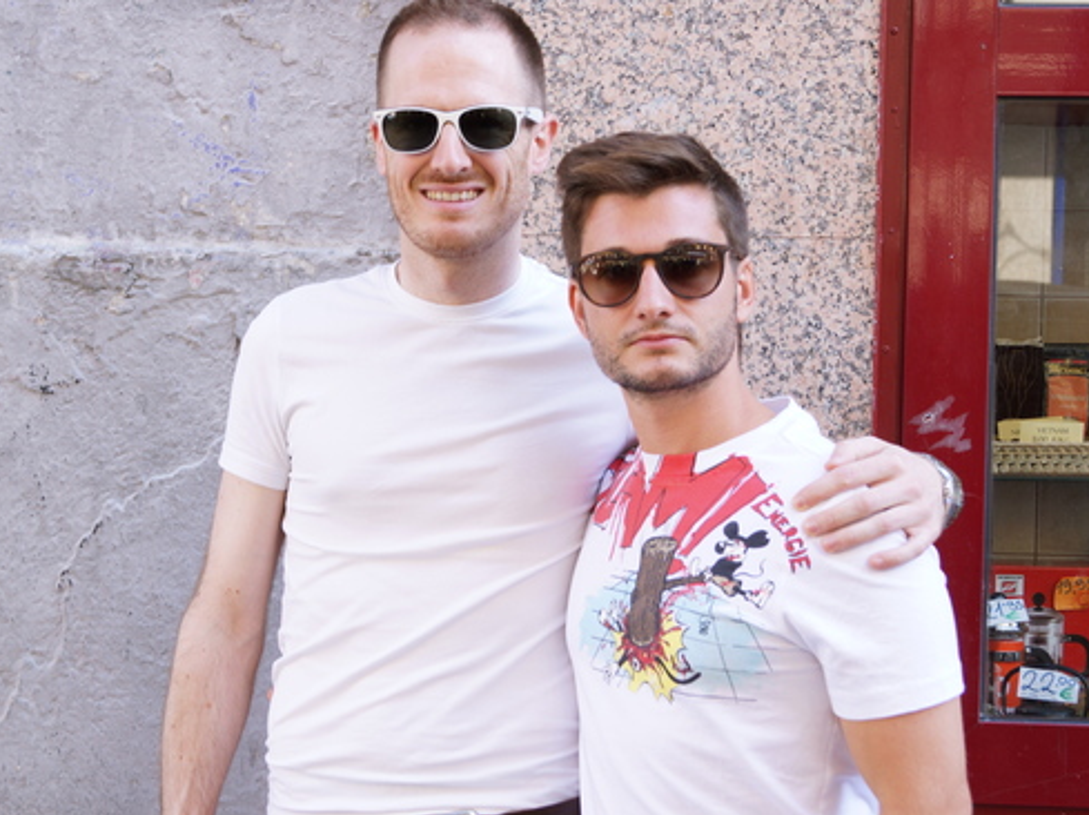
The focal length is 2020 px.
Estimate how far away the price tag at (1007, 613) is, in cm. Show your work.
Endpoints: (986, 614), (1028, 614)
Physical size ≈ 5.1 cm
Size in the image = 1028 - 986 = 42 px
Depth = focal length · physical size / size in the image = 2020 · 5.1 / 42 = 245.3 cm
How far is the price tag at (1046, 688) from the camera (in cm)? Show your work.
Endpoints: (1017, 683), (1082, 690)
Physical size ≈ 7.5 cm
Size in the image = √((1082 - 1017)² + (690 - 683)²) = 65 px
Depth = focal length · physical size / size in the image = 2020 · 7.5 / 65 = 233.1 cm
